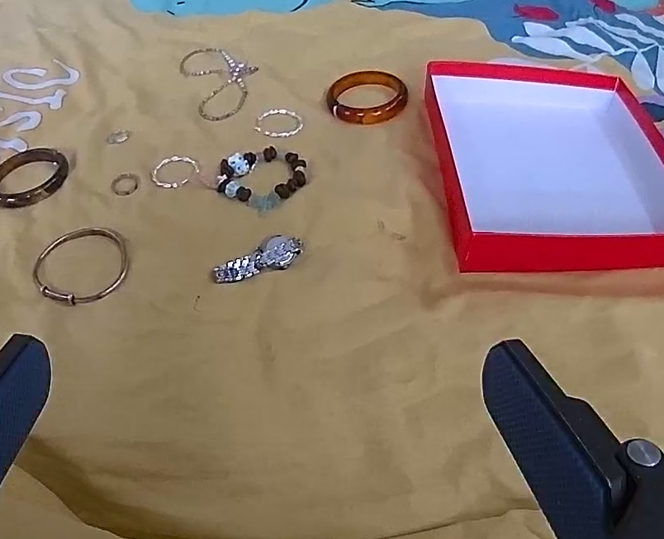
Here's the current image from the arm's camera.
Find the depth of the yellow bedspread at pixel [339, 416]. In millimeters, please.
262 mm
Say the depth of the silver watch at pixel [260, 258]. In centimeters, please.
33.2 cm
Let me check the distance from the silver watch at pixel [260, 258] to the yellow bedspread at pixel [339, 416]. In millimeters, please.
121 mm
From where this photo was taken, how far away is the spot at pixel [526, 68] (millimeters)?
420 mm
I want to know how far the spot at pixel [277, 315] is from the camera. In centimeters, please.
30.3 cm
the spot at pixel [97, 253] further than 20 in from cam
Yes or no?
no
